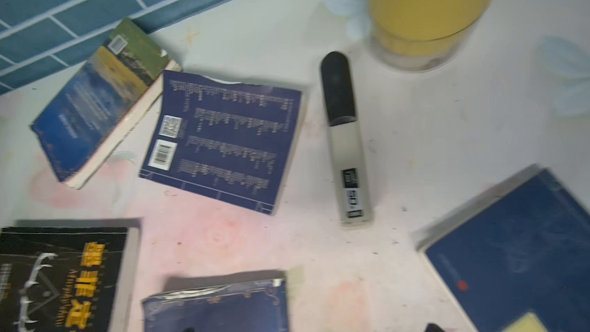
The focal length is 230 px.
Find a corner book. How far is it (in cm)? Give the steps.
Pixel: (109, 94)
Opposite edges: (49, 163), (154, 42)
Size in pixels = sqrt((154 - 49)^2 + (163 - 42)^2) = 160 px
True size ≈ 20.9 cm
Depth = focal length * true size / size in pixels = 230 * 20.9 / 160 = 30.0 cm
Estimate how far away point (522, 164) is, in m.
0.22
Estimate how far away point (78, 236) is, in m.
0.28
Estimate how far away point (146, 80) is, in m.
0.31
